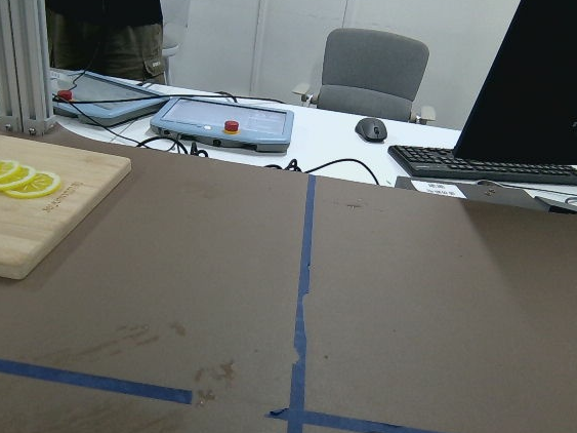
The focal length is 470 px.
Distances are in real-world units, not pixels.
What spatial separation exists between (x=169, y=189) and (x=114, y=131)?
0.471 m

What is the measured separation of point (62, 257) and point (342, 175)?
609mm

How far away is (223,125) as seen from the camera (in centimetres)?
100.9

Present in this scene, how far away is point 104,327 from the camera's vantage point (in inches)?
14.30

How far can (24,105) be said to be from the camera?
2.013 feet

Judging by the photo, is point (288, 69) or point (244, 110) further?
point (288, 69)

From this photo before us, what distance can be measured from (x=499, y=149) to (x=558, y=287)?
274 mm

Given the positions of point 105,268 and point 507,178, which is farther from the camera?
point 507,178

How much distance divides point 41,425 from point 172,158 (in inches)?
16.36

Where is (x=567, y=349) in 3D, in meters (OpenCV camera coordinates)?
(0.245, 0.116, 0.425)

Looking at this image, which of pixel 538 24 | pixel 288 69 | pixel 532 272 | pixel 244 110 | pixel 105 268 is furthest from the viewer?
pixel 288 69

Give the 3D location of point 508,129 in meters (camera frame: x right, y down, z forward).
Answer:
(0.322, -0.127, 0.700)

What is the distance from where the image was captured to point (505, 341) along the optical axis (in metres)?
0.424

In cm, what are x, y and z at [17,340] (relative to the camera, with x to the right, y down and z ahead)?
(-19.6, 8.9, 33.9)

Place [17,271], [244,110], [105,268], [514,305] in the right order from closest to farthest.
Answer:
[17,271] < [105,268] < [514,305] < [244,110]

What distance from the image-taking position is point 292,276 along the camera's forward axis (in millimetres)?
458

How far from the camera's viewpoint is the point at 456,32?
2.367 metres

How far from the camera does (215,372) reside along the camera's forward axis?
1.126ft

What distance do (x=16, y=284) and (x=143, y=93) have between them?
31.80 inches

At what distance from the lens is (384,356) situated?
15.13 inches

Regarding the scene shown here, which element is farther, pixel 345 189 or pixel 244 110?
pixel 244 110

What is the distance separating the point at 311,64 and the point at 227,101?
1401 mm

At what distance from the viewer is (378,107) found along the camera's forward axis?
80.41 inches
